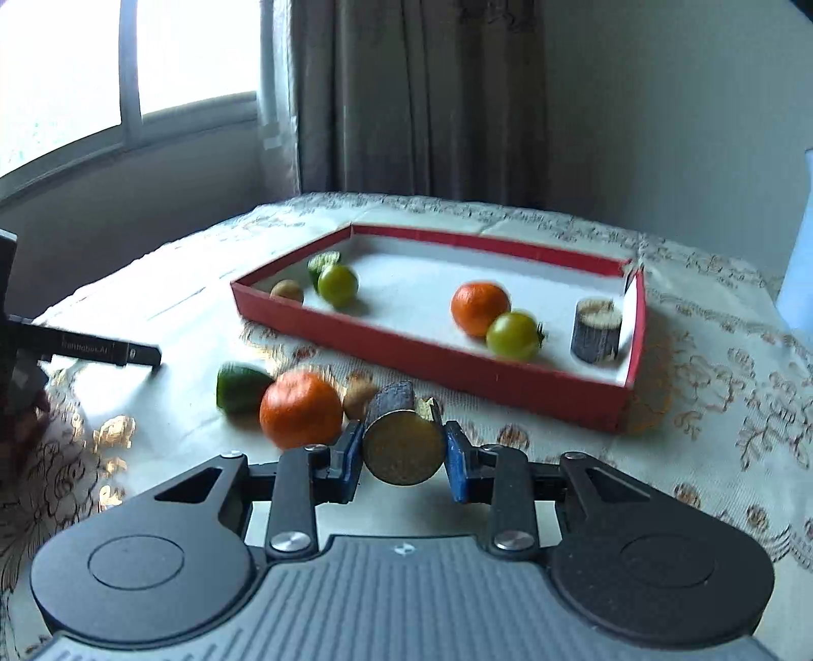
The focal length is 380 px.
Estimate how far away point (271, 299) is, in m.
0.276
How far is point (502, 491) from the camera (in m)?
0.073
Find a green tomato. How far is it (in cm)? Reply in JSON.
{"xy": [512, 336], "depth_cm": 23.2}
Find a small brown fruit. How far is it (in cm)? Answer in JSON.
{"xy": [292, 290], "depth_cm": 30.6}
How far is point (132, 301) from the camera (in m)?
0.377
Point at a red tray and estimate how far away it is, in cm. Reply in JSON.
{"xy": [410, 271], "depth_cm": 37.8}
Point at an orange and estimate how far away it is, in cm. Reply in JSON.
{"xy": [300, 409], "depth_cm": 17.7}
